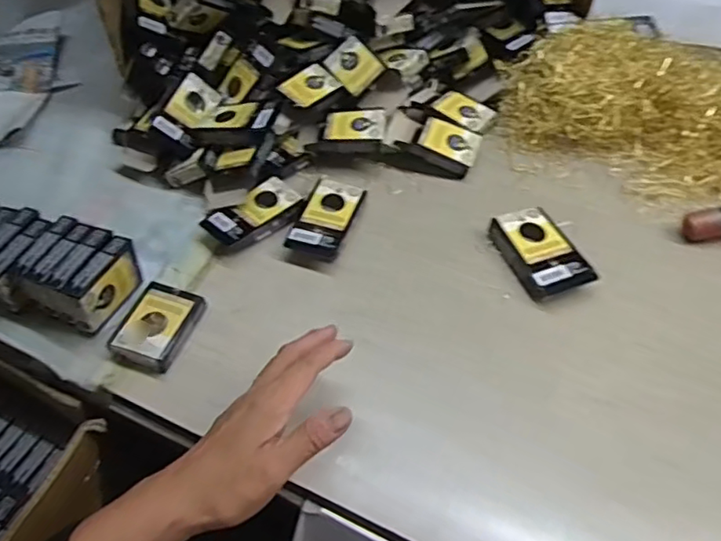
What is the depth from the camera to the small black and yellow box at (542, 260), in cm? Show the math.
Opposite edges: (511, 212), (567, 290)
Actual size across the line of sight ≈ 9.1 cm
Size in the image = √((567 − 511)² + (290 − 212)²) = 96 px
Focal length ≈ 610 px
Distance from the camera = focal length × actual size ÷ size in the image = 610 × 9.1 ÷ 96 = 57.8 cm
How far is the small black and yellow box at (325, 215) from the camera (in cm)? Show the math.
Opposite edges: (346, 184), (312, 257)
Actual size across the line of sight ≈ 8.2 cm
Size in the image = √((346 − 312)² + (257 − 184)²) = 81 px
Distance from the camera = focal length × actual size ÷ size in the image = 610 × 8.2 ÷ 81 = 61.8 cm
